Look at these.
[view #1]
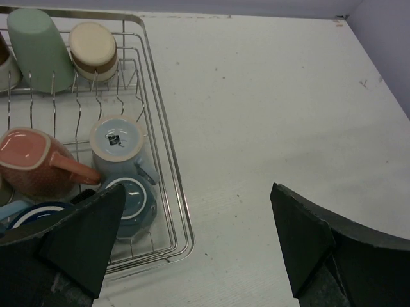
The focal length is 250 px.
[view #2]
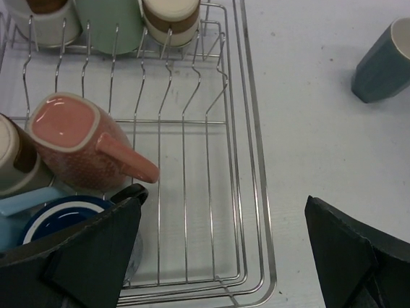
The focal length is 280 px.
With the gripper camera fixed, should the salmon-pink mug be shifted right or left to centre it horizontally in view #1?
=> Right
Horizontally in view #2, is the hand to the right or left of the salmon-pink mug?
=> Right
